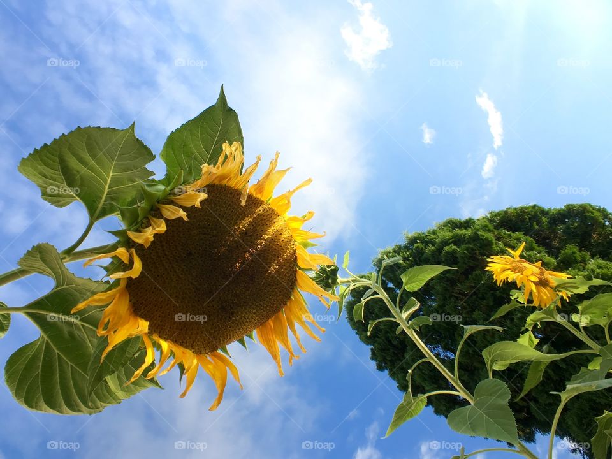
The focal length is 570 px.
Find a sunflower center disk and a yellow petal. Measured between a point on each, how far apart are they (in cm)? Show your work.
Sunflower center disk: at (215, 272), depth ~ 60.6 cm
Yellow petal: at (101, 298), depth ~ 55.5 cm
Offset across the image ~ 10.6 cm
Depth offset = 60.6 - 55.5 = 5.1 cm
Distance = sqrt(offset across the image**2 + depth offset**2) = sqrt(10.6**2 + 5.1**2) = 11.8 cm
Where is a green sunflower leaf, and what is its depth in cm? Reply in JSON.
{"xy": [63, 347], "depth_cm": 61.7}
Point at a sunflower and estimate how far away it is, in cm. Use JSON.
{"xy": [214, 274], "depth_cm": 60.5}
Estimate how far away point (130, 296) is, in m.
0.588
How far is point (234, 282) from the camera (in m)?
0.620
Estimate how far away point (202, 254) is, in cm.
59.9
